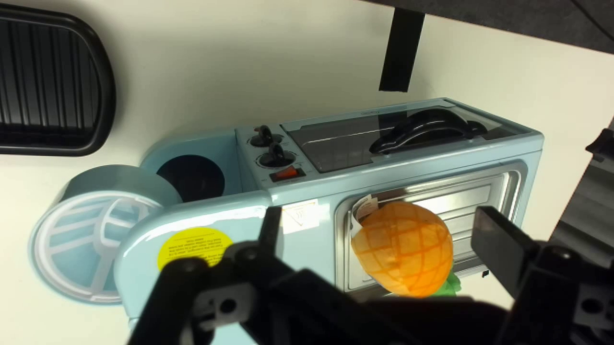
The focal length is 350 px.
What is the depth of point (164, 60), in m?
0.424
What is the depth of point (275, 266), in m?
0.109
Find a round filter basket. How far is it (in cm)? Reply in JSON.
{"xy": [101, 249], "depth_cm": 34.3}
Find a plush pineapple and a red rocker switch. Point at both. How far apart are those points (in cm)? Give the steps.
Plush pineapple: at (406, 249), depth ≈ 30.3 cm
Red rocker switch: at (287, 173), depth ≈ 32.9 cm
Difference in the image plane ≈ 12.3 cm
Depth difference = 32.9 - 30.3 = 2.6 cm
Distance = √(difference in the image plane² + depth difference²) = √(12.3² + 2.6²) = 12.6 cm
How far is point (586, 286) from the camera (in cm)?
11.0
